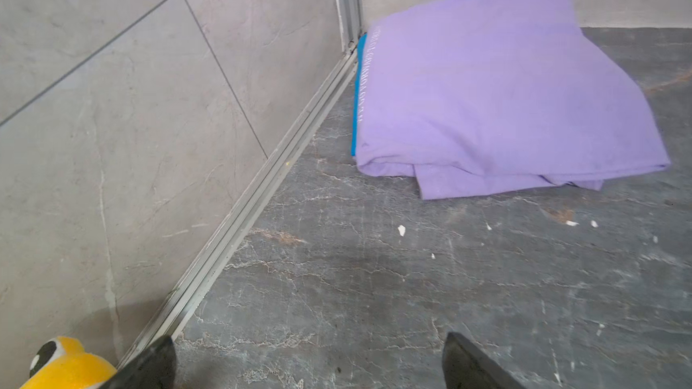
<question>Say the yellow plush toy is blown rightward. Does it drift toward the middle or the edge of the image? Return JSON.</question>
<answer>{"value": "the middle"}</answer>
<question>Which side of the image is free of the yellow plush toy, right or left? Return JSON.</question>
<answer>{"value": "right"}</answer>
